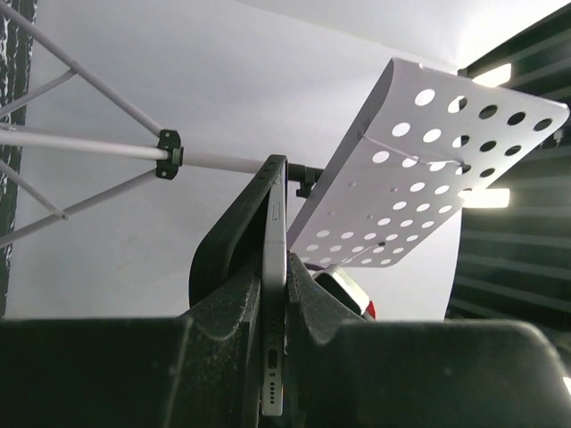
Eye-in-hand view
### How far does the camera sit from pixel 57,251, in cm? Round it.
around 65 centimeters

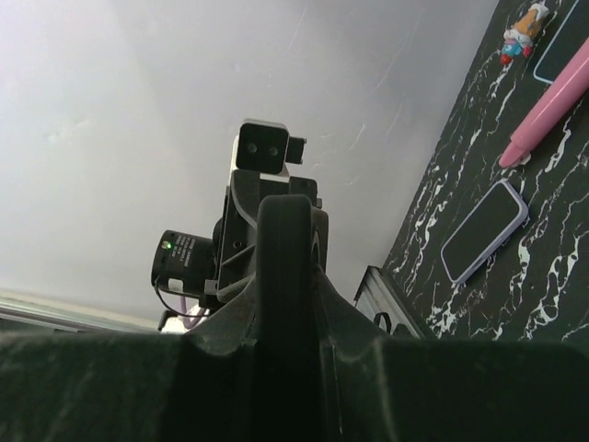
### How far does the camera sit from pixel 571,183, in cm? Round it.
around 40 centimeters

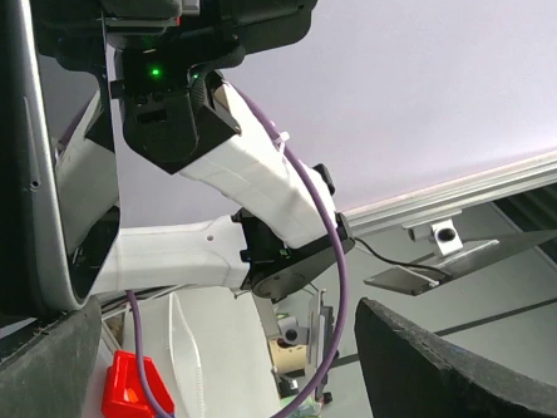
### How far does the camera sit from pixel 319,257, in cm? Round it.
around 48 centimeters

